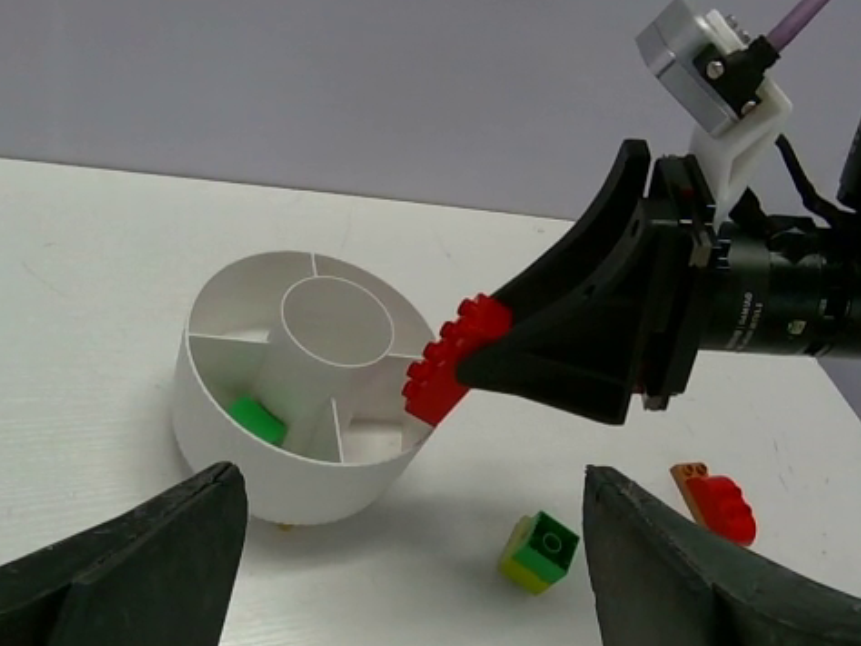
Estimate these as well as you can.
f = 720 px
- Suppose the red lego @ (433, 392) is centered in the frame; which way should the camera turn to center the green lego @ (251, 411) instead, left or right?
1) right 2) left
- 2) left
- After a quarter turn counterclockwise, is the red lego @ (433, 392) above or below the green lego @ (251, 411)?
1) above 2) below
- 1) above
